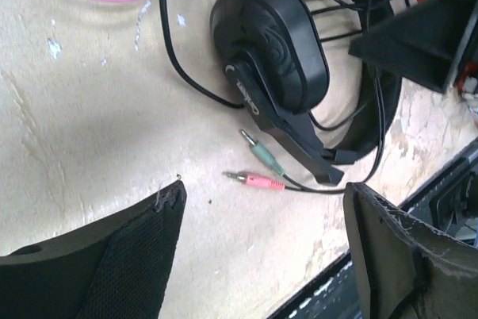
1. Reading the photo row by row from the top, which of the pink plug or the black headphones would you reach first?
the black headphones
2. If this photo were flipped upside down, would the black headphones appear above the pink plug?
no
